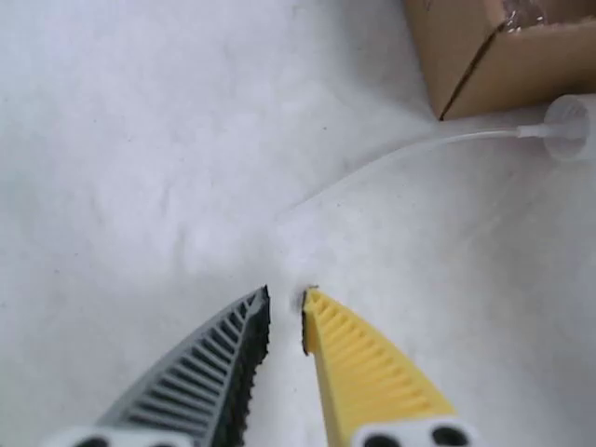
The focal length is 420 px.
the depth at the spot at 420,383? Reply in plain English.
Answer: 9.9 centimetres from the camera.
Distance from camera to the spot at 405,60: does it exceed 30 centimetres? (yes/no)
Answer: no
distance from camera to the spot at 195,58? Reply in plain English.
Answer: Around 18.5 centimetres.
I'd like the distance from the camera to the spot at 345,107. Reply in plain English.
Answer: Maybe 17.7 centimetres.
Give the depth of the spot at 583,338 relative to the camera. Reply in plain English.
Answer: Roughly 15.7 centimetres.
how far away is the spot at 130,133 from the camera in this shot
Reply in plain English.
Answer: 17.8 centimetres from the camera.
